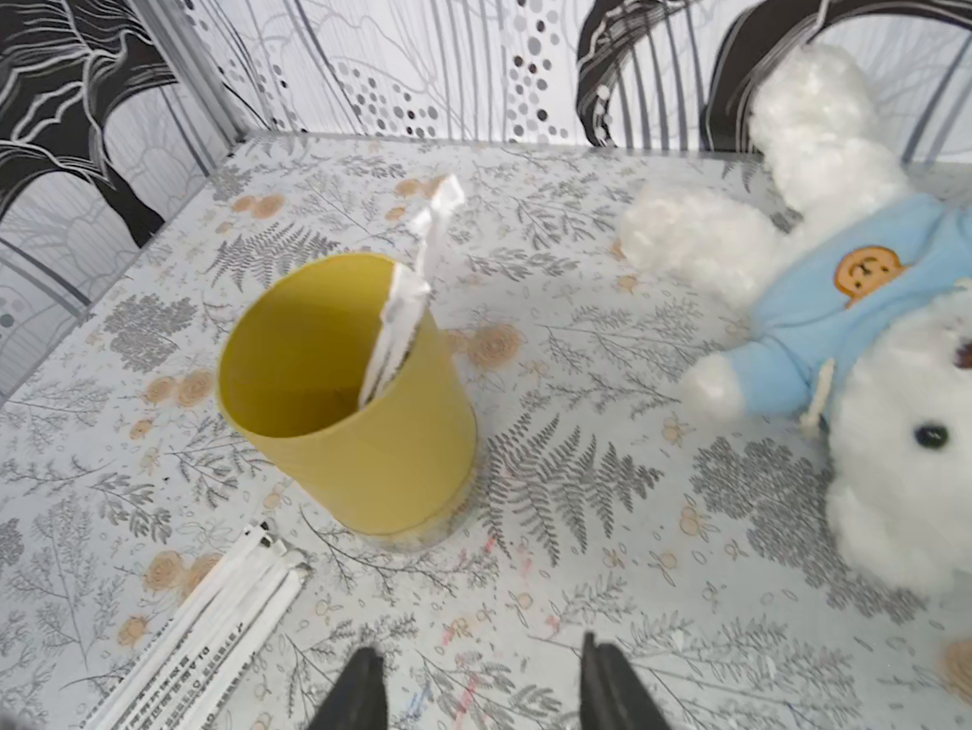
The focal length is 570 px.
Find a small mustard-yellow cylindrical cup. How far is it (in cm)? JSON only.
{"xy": [382, 461], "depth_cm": 28.5}
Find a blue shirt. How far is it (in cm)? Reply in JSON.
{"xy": [902, 256], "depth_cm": 30.2}
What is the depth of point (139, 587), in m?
0.417
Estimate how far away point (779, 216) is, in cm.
46.7
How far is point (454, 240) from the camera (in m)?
0.551
